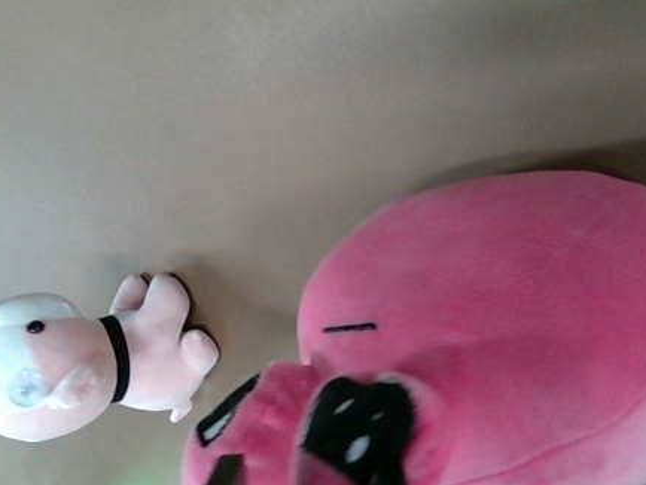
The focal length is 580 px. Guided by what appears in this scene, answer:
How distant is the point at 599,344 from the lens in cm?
18.7

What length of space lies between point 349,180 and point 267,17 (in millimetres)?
106

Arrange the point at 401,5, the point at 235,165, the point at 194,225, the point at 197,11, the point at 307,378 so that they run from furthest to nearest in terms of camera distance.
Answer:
1. the point at 194,225
2. the point at 235,165
3. the point at 197,11
4. the point at 401,5
5. the point at 307,378

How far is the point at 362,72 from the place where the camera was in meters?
0.32

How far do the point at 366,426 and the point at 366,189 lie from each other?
0.21 metres

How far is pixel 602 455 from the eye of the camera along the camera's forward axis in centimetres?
18.3

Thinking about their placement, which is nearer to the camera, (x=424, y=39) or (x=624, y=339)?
(x=624, y=339)

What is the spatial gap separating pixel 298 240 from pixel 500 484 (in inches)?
9.85

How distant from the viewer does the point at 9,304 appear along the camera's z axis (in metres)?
0.43

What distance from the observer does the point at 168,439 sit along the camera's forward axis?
66.8 cm

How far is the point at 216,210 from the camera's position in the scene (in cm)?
44.1

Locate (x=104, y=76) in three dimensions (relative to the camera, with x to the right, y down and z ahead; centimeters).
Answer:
(-16.7, -12.7, 45.5)

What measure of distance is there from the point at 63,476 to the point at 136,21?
871 mm

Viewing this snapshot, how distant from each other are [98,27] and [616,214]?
1.250 ft

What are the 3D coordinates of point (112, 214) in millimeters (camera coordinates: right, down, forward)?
(-190, -24, 531)

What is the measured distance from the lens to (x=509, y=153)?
0.29 m

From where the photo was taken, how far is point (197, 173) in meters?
0.44

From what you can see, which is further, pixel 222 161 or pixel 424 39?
pixel 222 161

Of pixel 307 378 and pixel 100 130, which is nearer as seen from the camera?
pixel 307 378

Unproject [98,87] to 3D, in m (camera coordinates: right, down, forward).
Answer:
(-0.175, -0.121, 0.464)

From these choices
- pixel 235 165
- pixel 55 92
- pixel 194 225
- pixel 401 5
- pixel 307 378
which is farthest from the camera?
pixel 55 92

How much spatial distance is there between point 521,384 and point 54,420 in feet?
1.18

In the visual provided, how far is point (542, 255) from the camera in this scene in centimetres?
20.9
